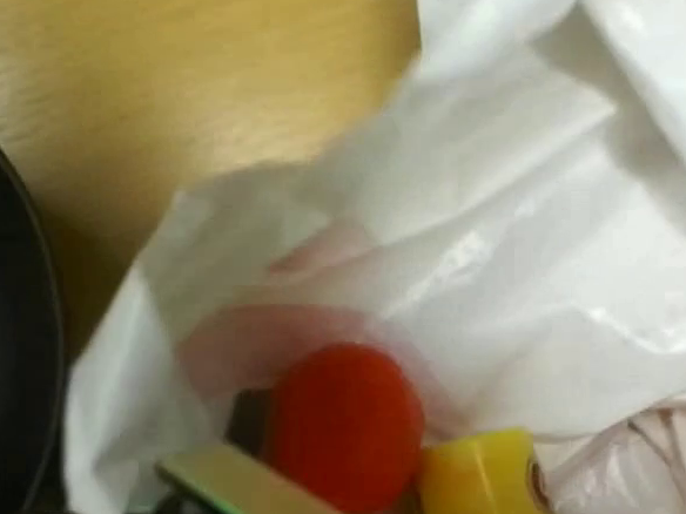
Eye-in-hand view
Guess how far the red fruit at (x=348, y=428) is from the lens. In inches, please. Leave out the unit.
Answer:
9.5
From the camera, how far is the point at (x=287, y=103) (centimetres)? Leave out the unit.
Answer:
28.3
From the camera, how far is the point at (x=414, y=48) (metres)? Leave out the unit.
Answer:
0.289
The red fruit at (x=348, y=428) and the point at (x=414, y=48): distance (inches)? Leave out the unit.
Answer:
5.1
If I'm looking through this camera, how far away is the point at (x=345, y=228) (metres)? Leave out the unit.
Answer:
0.260
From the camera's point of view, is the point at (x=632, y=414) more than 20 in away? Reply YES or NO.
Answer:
NO
